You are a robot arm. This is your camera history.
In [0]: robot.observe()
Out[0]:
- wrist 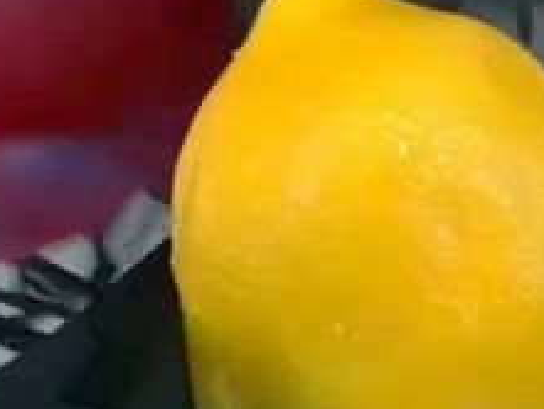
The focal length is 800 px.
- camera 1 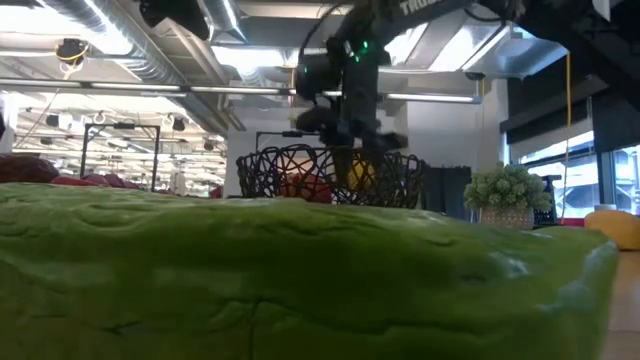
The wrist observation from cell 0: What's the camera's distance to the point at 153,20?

I'd estimate 11.2 cm.

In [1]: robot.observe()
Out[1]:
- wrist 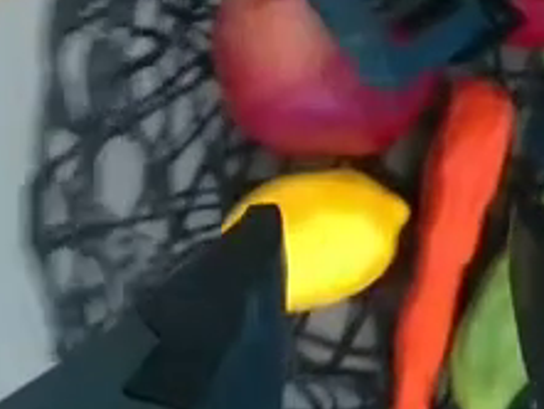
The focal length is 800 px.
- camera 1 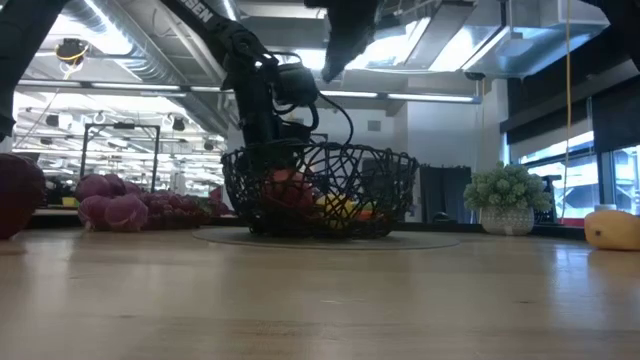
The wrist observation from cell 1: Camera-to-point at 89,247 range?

It's roughly 32.7 cm from the lens.

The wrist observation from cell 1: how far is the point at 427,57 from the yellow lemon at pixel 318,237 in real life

My estimate is 7.9 cm.

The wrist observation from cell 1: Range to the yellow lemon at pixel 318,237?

Approximately 26.5 cm.

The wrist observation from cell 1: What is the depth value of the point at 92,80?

About 32.4 cm from the camera.

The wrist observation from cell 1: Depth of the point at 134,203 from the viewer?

I'd say 32.8 cm.

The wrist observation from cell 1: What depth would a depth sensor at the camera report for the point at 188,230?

32.8 cm or so.

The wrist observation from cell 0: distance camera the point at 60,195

It's 11.8 cm away.

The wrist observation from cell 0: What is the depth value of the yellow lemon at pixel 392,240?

Roughly 6.7 cm from the viewpoint.

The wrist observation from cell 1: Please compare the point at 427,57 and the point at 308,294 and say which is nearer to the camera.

The point at 427,57 is in front.

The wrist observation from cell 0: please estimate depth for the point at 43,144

Close to 11.3 cm.

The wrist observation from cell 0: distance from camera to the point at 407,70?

Roughly 7.0 cm.

